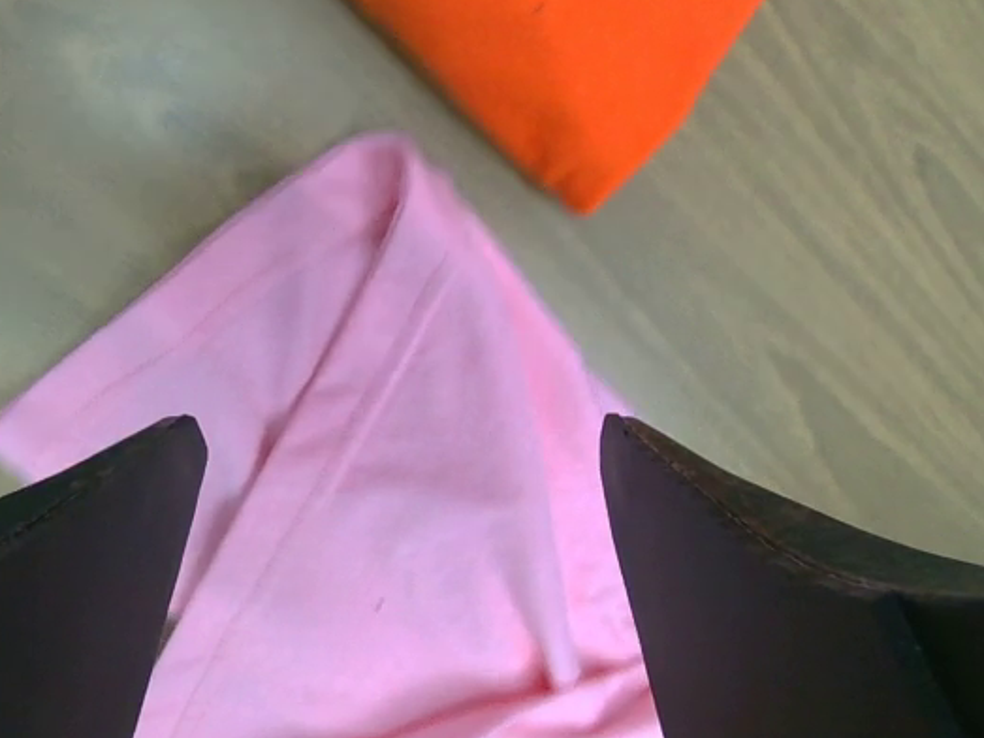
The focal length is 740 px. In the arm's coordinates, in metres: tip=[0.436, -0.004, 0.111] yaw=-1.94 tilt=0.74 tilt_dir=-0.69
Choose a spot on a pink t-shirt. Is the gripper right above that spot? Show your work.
Pink t-shirt: at (405, 618)
Where the gripper would land: (332, 350)
Gap right in the image ≈ 0.023 m
Gap up in the image ≈ -0.101 m
Image right, in the arm's axes = (cos(yaw), sin(yaw)) = (cos(-1.94), sin(-1.94)) = (-0.361, -0.933)
Image up, in the arm's axes = (-sin(yaw), cos(yaw)) = (0.933, -0.361)
Move = gap right * image right + gap up * image up = 0.023 * (-0.361, -0.933) + (-0.101) * (0.933, -0.361) = (-0.103, 0.015) m
New position = tip + move = (0.436, -0.004) + (-0.103, 0.015) = (0.333, 0.011) m
Length of the move = sqrt((-0.103)^2 + 0.015^2) = 0.104 m
Lined up (within 0.02 m)? 0.104 >= 0.02, so no
